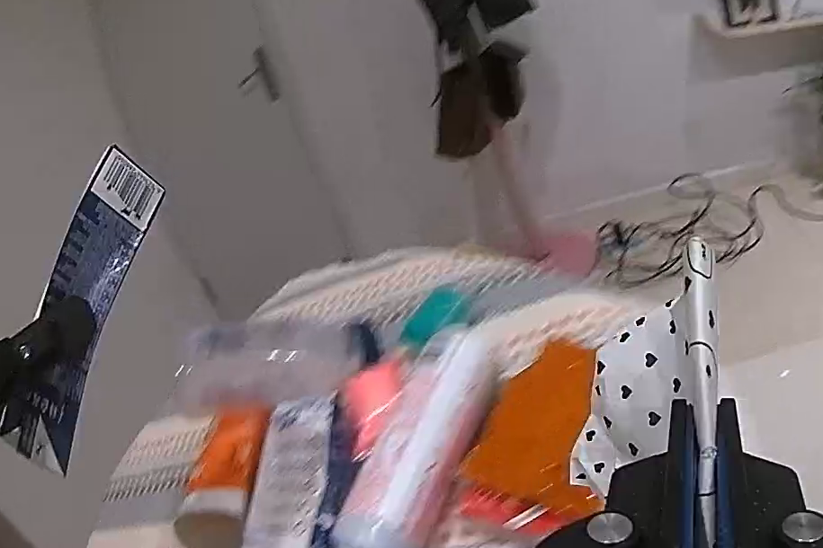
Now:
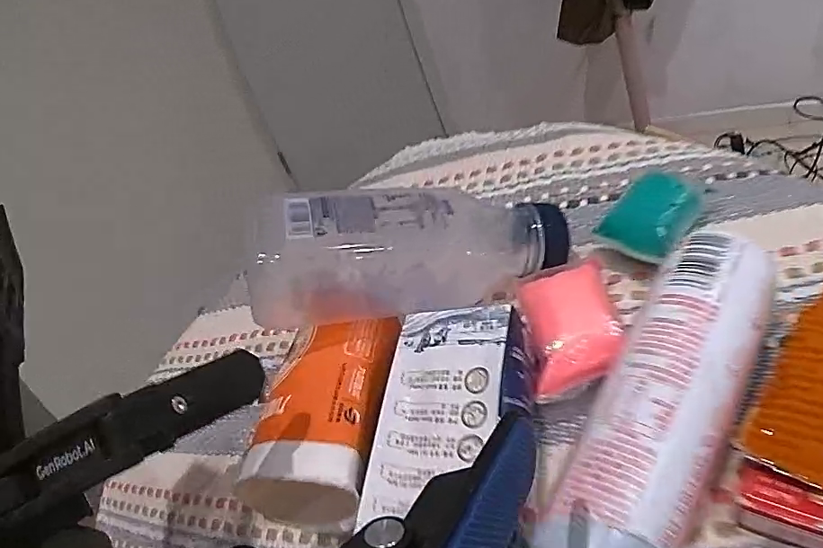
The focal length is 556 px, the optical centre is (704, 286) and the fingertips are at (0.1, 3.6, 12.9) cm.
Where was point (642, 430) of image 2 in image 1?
[385, 463]
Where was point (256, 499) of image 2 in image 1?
[188, 531]
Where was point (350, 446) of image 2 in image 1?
[241, 488]
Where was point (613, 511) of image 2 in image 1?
[370, 513]
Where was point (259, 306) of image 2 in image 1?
[183, 405]
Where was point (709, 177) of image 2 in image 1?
[485, 286]
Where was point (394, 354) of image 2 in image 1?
[267, 431]
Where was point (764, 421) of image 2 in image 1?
[480, 454]
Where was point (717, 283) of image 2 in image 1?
[438, 367]
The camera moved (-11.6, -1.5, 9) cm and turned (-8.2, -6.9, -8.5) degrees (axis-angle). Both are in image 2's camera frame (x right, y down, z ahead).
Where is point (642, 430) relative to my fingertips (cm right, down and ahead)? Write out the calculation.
Match in image 1: (385, 463)
Lens distortion: too large to triangulate
Estimated depth: about 17.0 cm
Right of the camera = (x - centre x) * depth / focal length = (642 - 704) * 17.0 / 556 = -1.9 cm
Down from the camera = (y - centre y) * depth / focal length = (430 - 286) * 17.0 / 556 = 4.4 cm
Offset = (right, down, depth) - fingertips = (-1.9, 4.4, 17.0) - (0.1, 3.6, 12.9) = (-2.0, 0.8, 4.1) cm
Between the fingers? no
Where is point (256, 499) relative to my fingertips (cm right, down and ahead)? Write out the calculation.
Match in image 1: (188, 531)
Lens distortion: too large to triangulate
Estimated depth: about 15.5 cm
Right of the camera: about -17.9 cm
Down from the camera: about 8.5 cm
Offset = (right, down, depth) - fingertips = (-17.9, 8.5, 15.5) - (0.1, 3.6, 12.9) = (-18.0, 4.9, 2.6) cm
Between the fingers? no
